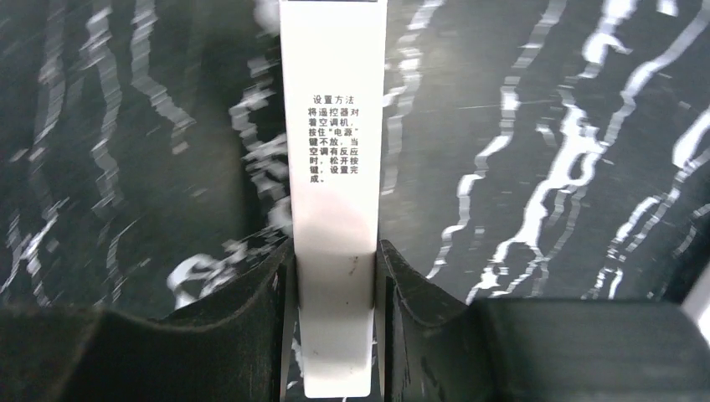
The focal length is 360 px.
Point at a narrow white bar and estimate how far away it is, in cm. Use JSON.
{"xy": [331, 29], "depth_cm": 9.7}
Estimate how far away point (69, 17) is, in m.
0.111
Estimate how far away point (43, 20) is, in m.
0.111
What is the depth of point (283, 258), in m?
0.119
